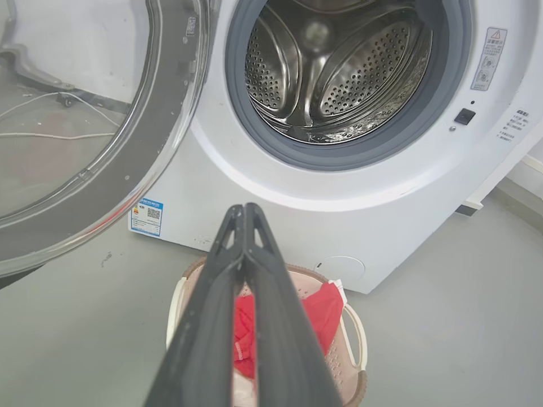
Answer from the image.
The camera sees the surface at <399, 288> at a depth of 0.82 meters.
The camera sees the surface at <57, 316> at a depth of 0.47 meters.
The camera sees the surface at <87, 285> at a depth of 0.53 meters.
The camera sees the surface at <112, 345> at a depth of 0.47 meters.
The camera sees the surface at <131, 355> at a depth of 0.47 meters.
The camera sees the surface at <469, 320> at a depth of 0.81 meters.
